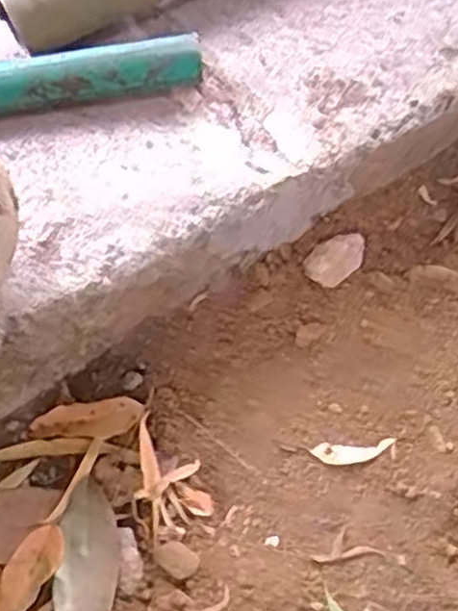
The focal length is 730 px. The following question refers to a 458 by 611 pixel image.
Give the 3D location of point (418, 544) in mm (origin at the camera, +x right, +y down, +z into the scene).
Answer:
(128, 162, 497)

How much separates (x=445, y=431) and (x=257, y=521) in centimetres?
14.8

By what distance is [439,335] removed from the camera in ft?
1.815

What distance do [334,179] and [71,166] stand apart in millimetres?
178

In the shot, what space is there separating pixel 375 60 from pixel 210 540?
1.172 ft

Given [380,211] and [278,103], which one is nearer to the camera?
[278,103]

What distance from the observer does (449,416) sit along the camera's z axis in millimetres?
529

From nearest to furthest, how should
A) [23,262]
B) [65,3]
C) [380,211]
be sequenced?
[23,262] → [65,3] → [380,211]

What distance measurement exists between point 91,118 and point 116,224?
3.40 inches

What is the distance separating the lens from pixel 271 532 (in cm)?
50.1

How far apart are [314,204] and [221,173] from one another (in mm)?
73

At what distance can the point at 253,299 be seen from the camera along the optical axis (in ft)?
1.770

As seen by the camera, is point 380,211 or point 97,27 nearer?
point 97,27

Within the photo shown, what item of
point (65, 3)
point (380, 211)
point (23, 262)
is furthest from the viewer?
point (380, 211)

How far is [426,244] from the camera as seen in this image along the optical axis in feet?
1.910

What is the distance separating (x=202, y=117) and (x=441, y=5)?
0.713ft

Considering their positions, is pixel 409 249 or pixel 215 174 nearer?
pixel 215 174

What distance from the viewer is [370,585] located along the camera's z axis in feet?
1.590

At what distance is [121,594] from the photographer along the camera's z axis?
0.469m

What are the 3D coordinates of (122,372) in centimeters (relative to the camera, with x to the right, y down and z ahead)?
(-7.8, 4.9, 52.7)

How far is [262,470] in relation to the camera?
517 mm

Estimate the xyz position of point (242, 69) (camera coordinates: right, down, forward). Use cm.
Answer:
(0.9, -16.8, 52.8)

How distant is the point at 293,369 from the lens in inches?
21.18
